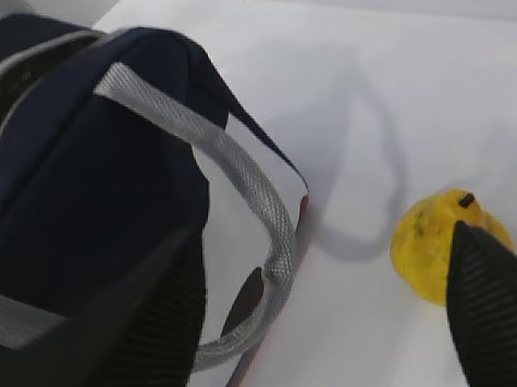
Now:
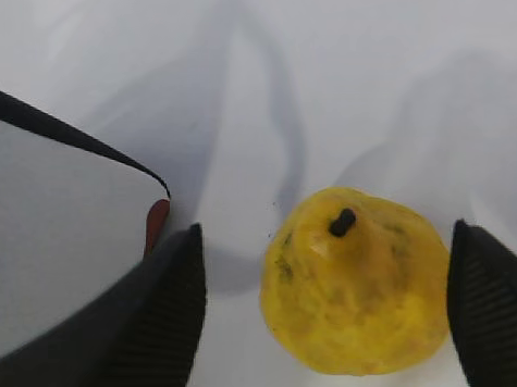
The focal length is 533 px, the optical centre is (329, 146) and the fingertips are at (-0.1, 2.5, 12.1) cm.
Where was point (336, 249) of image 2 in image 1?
[461, 215]
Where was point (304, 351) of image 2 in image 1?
[422, 280]
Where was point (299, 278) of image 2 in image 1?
[428, 235]
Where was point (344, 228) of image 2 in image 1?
[467, 204]
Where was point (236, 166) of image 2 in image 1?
[356, 183]
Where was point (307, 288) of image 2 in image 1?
[433, 240]
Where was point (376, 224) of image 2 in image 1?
[479, 209]
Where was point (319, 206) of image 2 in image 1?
[450, 192]
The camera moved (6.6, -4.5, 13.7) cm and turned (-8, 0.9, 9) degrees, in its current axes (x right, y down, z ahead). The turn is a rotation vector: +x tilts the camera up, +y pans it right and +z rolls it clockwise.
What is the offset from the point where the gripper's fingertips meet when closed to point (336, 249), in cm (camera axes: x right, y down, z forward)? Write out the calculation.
Match in image 1: (461, 215)
Lens distortion: small
With the camera's turn undone = (461, 215) rotated by (8, -0.9, -9) degrees = (455, 120)
Shift in y = 120 - 249 = -129 px
Pixels from centre = 120 - 146 = -26 px
Depth = (focal length · move down - pixels from centre · move ahead) / shift = (533 · (-4.5) - (-26) · 13.7) / (-129) = (-2398.5 - (-356.2)) / (-129) = -2042.3 / (-129) = 15.8 cm
Right of the camera = (x - centre x) · depth / focal length = (336 - 329) · 15.8 / 533 = 0.2 cm
Down from the camera = (y - centre y) · depth / focal length = (249 - 146) · 15.8 / 533 = 3.1 cm
Offset = (right, down, depth) - fingertips = (0.2, 3.1, 15.8) - (-0.1, 2.5, 12.1) = (0.3, 0.6, 3.7) cm
Between the fingers? no
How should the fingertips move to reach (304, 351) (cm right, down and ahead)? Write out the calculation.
Match in image 1: (422, 280)
Lens distortion: small
With the camera's turn undone = (422, 280) rotated by (8, -0.9, -9) degrees = (425, 188)
Shift in y = 188 - 351 = -163 px
Pixels from centre = 188 - 146 = 42 px
Depth = (focal length · move down - pixels from centre · move ahead) / shift = (533 · (-4.5) - 42 · 13.7) / (-163) = (-2398.5 - 575.4) / (-163) = -2973.9 / (-163) = 18.2 cm
Right of the camera = (x - centre x) · depth / focal length = (304 - 329) · 18.2 / 533 = -0.9 cm
Down from the camera = (y - centre y) · depth / focal length = (351 - 146) · 18.2 / 533 = 7.0 cm
Offset = (right, down, depth) - fingertips = (-0.9, 7.0, 18.2) - (-0.1, 2.5, 12.1) = (-0.8, 4.5, 6.1) cm
Between the fingers? no
